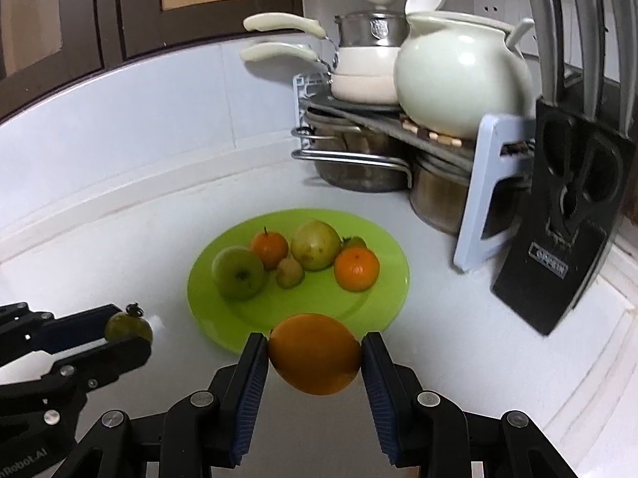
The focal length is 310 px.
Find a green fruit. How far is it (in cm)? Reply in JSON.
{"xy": [238, 271], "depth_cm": 27.3}
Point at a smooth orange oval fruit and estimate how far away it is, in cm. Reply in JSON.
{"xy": [313, 352], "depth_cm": 10.9}
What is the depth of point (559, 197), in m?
0.186
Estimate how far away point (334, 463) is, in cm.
17.4
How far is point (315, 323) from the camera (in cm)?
11.6
